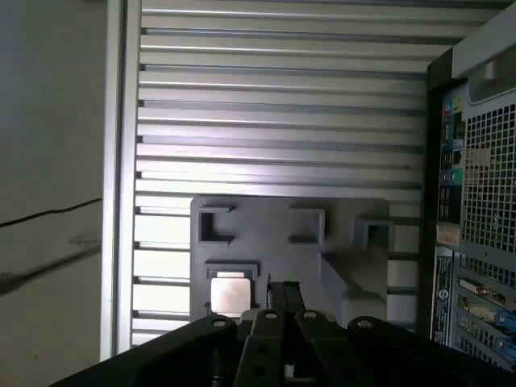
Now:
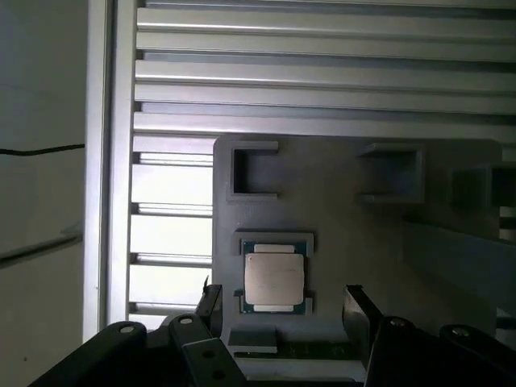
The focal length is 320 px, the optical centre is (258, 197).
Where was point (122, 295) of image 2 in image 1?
[127, 305]
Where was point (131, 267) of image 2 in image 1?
[134, 285]
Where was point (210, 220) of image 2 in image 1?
[188, 254]
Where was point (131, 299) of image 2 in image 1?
[134, 308]
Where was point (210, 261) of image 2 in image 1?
[189, 282]
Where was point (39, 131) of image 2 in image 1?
[49, 150]
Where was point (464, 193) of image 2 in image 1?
[358, 238]
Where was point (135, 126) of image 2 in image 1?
[137, 189]
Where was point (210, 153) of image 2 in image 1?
[188, 207]
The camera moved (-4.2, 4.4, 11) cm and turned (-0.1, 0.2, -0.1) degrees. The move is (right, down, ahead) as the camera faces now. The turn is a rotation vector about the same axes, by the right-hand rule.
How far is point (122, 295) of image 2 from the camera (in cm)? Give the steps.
Same point in image 1: (127, 305)
Lens distortion: small
Without the rotation = (127, 305) rotated by (0.1, -0.2, 0.1) degrees = (126, 304)
Disparity in y = 304 - 295 = 9 px, too small to triangulate
Depth ≈ 25.2 cm
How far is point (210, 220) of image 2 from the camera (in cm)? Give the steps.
Same point in image 1: (188, 254)
Lens distortion: small
Without the rotation = (188, 254) rotated by (0.1, -0.2, 0.1) degrees = (187, 253)
Disparity in y = 253 - 220 = 33 px
Pixels from centre = 253 - 197 = 56 px
Depth = (focal length * move down - pixels from centre * move ahead) / disparity = (320 * 4.4 - 56 * 11) / 33 = (1408 - 616) / 33 = 792 / 33 = 24.0 cm
